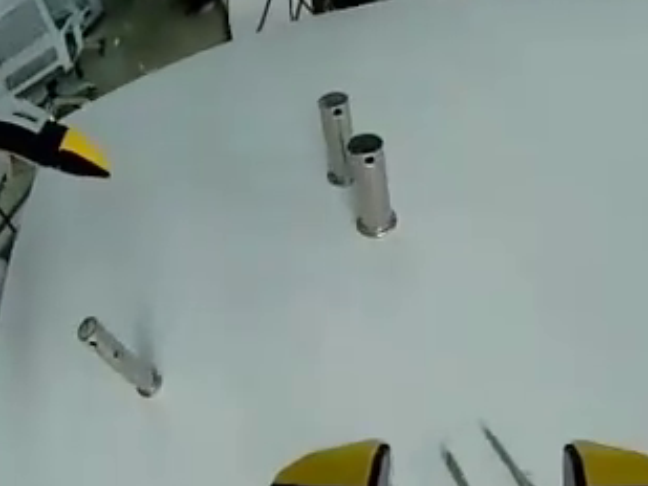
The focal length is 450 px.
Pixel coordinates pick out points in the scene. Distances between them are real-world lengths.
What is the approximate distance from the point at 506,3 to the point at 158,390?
0.607 meters

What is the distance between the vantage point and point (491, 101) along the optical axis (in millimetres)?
353

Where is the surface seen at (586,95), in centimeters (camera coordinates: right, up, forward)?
(23.4, 14.2, 34.2)

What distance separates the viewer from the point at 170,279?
11.43 inches

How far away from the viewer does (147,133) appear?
43.4cm

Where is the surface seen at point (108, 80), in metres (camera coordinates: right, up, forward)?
(-1.591, 1.090, 2.711)

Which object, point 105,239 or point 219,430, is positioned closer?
point 219,430

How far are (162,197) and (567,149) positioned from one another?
325 millimetres

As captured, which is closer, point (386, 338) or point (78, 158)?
point (386, 338)

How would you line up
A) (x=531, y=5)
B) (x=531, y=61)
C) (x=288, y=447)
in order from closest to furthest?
1. (x=288, y=447)
2. (x=531, y=61)
3. (x=531, y=5)

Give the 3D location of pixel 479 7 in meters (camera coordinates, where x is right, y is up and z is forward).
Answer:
(0.189, 0.322, 0.511)

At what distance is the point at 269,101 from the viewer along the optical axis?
0.418 metres

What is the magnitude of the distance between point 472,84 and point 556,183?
0.486 ft

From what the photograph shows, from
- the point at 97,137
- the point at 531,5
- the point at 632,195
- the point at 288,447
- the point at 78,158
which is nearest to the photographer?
the point at 288,447

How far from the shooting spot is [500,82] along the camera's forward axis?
37.3cm

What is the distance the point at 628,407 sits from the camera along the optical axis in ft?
0.552

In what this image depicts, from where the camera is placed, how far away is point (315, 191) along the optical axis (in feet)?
1.036

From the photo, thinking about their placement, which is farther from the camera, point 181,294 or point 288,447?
point 181,294

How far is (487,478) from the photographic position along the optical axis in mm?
169

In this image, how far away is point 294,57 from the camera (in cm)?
47.7

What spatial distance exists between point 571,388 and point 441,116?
24.6 cm

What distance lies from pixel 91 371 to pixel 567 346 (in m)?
0.289

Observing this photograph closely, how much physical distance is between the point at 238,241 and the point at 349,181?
88mm
